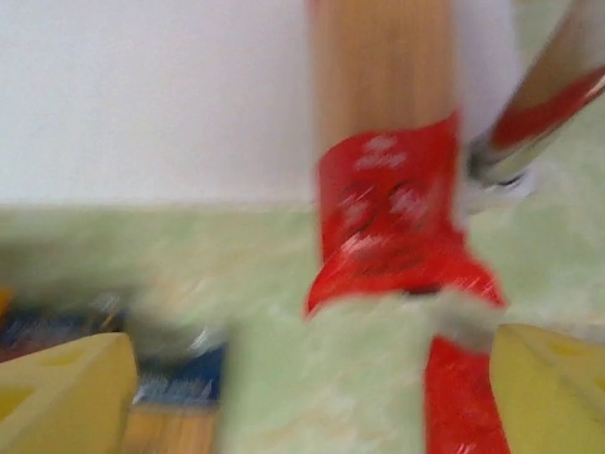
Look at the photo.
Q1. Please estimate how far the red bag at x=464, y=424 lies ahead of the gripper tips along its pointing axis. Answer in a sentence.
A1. The gripper's remaining advance to be level with the red bag at x=464, y=424 is 91 mm.

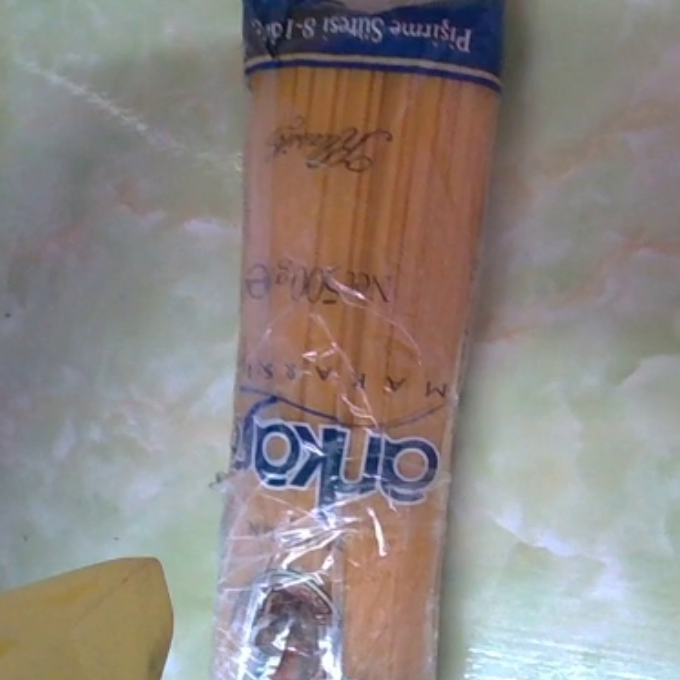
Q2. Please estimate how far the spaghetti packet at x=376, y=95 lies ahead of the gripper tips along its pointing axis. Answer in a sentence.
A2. The gripper's remaining advance to be level with the spaghetti packet at x=376, y=95 is 121 mm.

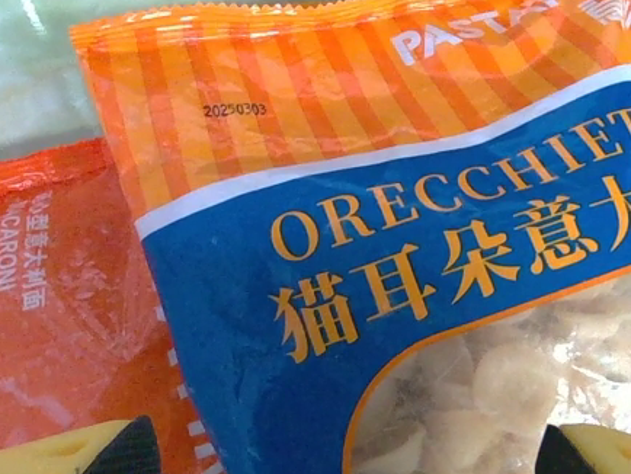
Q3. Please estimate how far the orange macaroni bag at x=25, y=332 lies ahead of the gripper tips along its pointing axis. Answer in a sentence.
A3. The gripper's remaining advance to be level with the orange macaroni bag at x=25, y=332 is 46 mm.

